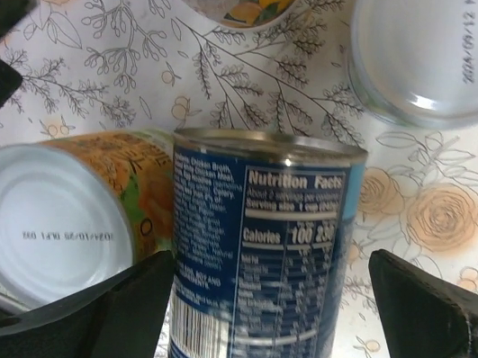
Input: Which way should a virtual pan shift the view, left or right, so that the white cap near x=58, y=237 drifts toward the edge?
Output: right
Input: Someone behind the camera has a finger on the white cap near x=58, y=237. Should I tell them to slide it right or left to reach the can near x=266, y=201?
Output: right
